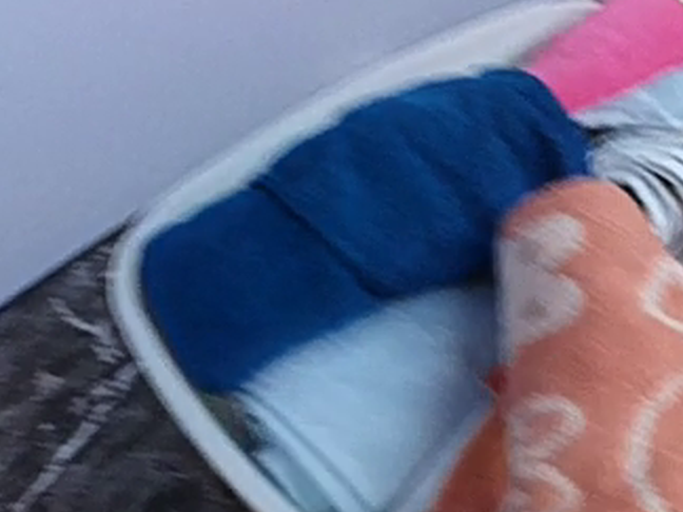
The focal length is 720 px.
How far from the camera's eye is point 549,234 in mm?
211

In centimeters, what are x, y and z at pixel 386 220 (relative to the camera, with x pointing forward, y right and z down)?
(25.0, 1.6, -1.2)

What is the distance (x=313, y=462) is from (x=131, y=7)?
295mm

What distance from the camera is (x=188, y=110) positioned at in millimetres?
462

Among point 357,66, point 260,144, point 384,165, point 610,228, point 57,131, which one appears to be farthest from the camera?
point 357,66

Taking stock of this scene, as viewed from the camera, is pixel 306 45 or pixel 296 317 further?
pixel 306 45

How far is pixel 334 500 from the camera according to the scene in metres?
0.229

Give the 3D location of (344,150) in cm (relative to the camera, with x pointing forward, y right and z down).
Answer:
(25.8, 0.1, -3.8)

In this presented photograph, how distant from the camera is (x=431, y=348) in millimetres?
258

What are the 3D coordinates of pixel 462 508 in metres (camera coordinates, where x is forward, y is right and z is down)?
(0.212, 0.038, 0.078)

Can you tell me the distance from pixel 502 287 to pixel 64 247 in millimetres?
317

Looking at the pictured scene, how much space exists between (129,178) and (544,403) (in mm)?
341

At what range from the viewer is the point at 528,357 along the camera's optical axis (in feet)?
0.659

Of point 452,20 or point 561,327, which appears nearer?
point 561,327

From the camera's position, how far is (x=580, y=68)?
0.321 metres

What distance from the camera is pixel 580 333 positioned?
0.617ft

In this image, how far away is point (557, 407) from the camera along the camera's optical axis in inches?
7.16

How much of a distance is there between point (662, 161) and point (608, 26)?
126 mm

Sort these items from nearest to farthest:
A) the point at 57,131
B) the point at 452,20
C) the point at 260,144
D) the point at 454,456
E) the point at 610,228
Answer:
the point at 610,228
the point at 454,456
the point at 260,144
the point at 57,131
the point at 452,20

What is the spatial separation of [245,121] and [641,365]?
371 mm

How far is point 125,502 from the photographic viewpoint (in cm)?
29.6

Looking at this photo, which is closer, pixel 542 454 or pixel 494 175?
pixel 542 454
